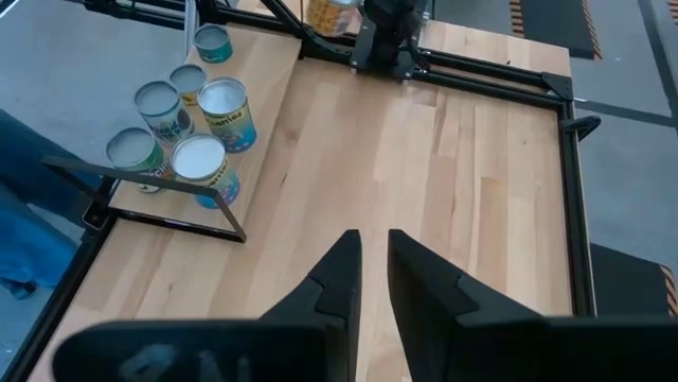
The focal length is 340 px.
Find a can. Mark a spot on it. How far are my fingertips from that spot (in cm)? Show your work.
Where the fingertips would meet: at (371, 247), depth ~ 10.9 cm
Can: at (222, 94), depth ~ 48.2 cm
Ahead = object depth - fingertip depth = 48.2 - 10.9 = 37.3 cm
Right of the fingertips ~ -17.3 cm
Down from the fingertips ~ -15.1 cm
Straight-line distance = sqrt(ahead**2 + right**2 + down**2) = sqrt(37.3**2 + (-17.3)**2 + (-15.1)**2) = 43.8 cm
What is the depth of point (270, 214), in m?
0.556
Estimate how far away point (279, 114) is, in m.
0.601
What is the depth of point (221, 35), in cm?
62.5
